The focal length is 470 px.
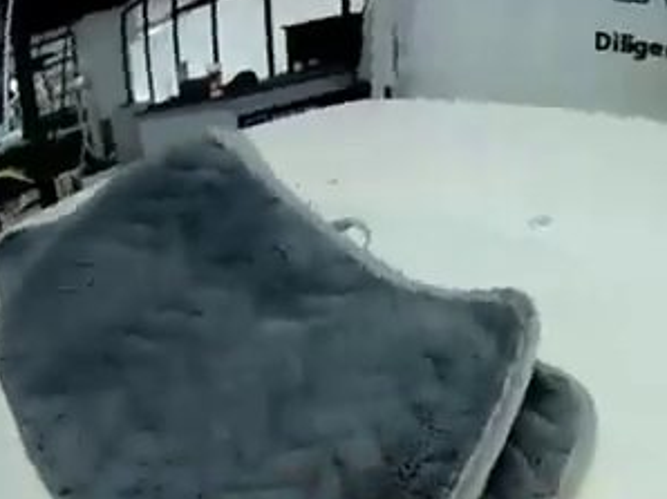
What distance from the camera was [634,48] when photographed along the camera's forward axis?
6.285 ft

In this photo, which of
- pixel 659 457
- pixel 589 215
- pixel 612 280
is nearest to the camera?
pixel 659 457

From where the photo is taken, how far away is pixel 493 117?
28.92 inches

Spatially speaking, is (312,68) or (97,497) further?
(312,68)

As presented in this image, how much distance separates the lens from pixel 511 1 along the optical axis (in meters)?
2.236

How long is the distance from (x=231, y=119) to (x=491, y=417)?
90.67 inches

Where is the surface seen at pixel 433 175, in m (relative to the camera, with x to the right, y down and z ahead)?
(0.093, -0.072, 0.445)

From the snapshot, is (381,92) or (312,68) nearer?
(381,92)

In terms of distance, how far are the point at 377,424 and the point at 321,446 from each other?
2.0 cm

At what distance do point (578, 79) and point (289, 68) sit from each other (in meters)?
2.591

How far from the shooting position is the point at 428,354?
0.555 feet

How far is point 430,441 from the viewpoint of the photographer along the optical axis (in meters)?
0.132

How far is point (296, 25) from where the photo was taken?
384.9cm

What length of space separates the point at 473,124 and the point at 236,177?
0.560 meters

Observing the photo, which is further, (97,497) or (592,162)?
(592,162)

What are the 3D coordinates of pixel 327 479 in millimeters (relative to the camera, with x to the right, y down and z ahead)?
(-5, 67, 129)

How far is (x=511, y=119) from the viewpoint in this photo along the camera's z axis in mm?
708

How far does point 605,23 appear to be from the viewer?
1976mm

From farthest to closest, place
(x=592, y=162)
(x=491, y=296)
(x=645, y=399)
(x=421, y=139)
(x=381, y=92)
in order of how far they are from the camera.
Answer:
1. (x=381, y=92)
2. (x=421, y=139)
3. (x=592, y=162)
4. (x=491, y=296)
5. (x=645, y=399)

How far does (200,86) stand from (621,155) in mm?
2513

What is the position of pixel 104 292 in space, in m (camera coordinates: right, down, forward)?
(-0.104, 0.015, 0.193)

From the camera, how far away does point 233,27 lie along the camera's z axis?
472.3 centimetres

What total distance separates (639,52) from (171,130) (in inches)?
102.22
